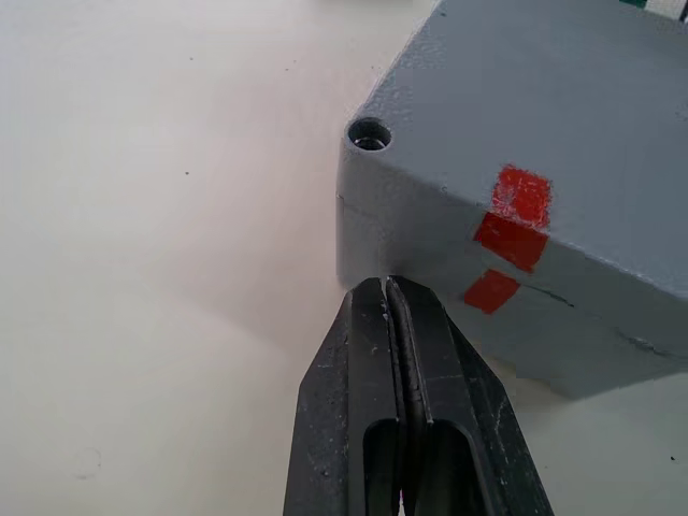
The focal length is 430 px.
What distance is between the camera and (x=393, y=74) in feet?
0.259

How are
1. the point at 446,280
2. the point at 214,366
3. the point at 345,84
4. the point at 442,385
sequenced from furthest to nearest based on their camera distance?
the point at 345,84
the point at 214,366
the point at 446,280
the point at 442,385

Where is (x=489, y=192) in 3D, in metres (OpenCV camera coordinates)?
(0.023, -0.010, 0.068)

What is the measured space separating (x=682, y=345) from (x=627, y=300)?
0.014 metres

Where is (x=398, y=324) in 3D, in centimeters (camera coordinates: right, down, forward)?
(1.0, 1.3, 8.1)

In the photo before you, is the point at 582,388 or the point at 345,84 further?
the point at 345,84

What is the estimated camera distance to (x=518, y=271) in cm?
7.5

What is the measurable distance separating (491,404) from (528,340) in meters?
0.033

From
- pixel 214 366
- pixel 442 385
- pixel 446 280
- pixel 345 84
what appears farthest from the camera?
pixel 345 84

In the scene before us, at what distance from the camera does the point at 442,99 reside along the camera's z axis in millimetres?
77

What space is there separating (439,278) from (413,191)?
2.3cm

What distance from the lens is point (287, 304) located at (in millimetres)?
118

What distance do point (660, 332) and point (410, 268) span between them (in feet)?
0.146

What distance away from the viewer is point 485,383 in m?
0.066

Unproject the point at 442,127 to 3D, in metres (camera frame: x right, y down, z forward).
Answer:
(0.017, -0.023, 0.074)

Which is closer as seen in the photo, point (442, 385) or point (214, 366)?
point (442, 385)

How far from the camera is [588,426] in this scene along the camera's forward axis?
0.347 ft

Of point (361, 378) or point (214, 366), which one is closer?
point (361, 378)

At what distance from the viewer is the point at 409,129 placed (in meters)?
0.073

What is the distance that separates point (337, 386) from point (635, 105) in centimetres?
7.7

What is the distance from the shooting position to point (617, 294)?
0.221ft

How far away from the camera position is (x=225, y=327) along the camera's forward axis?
0.375 ft
